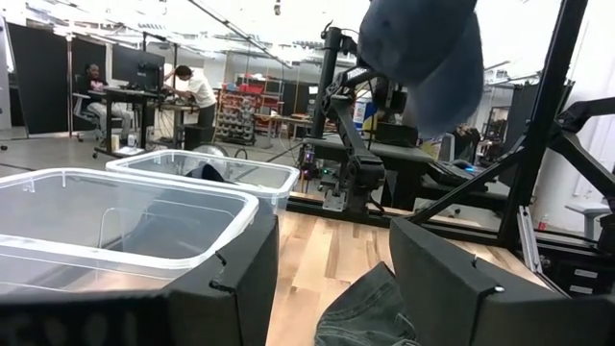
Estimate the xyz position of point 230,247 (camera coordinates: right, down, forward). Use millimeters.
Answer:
(-20, 18, 79)

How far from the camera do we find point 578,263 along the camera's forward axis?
61.3 cm

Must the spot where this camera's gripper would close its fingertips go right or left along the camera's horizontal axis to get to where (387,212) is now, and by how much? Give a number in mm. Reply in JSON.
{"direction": "right", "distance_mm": 175}

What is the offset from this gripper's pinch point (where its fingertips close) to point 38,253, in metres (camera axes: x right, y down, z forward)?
(-0.202, 0.036, 0.108)

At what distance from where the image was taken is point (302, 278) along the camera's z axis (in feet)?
1.52

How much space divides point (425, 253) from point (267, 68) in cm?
466.8

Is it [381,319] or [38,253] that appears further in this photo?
[381,319]

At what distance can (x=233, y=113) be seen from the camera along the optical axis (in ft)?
13.75

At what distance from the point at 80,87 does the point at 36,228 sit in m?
4.00

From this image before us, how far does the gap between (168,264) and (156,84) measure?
3651mm

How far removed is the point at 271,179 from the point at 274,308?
0.23 meters

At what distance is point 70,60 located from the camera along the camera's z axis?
3.43 metres

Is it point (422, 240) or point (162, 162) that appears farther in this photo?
point (162, 162)

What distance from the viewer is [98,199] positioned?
44.4 cm

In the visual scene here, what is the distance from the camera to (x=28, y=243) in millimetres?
221

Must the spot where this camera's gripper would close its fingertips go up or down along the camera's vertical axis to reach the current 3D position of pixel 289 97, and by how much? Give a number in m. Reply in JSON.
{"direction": "up", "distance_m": 1.105}

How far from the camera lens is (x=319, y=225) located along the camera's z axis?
661 millimetres

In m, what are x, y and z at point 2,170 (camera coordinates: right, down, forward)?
(-2.650, -0.039, 2.652)

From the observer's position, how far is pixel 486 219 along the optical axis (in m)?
0.76

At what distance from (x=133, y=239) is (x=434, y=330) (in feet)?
1.55

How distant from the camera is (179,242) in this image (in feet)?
1.43

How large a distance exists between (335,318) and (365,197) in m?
0.39

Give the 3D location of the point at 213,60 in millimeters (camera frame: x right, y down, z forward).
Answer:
(-1393, -1662, 4474)

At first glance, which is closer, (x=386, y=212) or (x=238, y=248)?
(x=238, y=248)

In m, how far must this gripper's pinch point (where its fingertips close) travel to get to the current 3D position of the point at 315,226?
0.55

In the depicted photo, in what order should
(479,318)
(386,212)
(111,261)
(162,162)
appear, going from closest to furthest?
(479,318) < (111,261) < (162,162) < (386,212)

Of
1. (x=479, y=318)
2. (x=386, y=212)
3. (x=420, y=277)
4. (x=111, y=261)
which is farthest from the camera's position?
(x=386, y=212)
